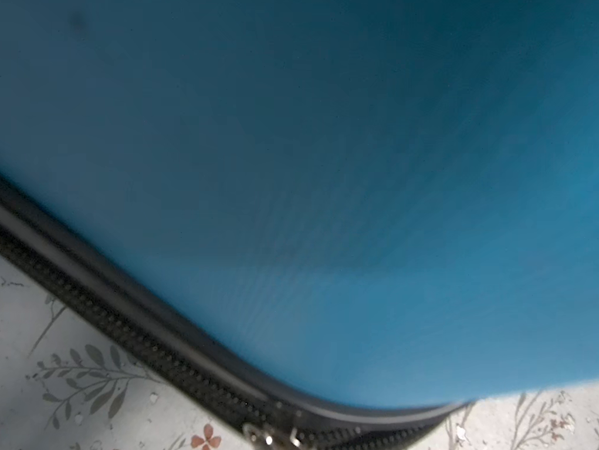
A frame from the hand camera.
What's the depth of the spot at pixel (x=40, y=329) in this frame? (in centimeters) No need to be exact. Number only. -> 17
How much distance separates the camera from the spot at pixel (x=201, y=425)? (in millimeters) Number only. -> 169
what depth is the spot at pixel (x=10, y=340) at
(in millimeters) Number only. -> 163
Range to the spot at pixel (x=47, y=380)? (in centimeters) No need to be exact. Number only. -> 16
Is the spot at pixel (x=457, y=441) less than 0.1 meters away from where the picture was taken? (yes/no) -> no
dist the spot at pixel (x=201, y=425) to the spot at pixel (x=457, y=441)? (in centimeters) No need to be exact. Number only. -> 13
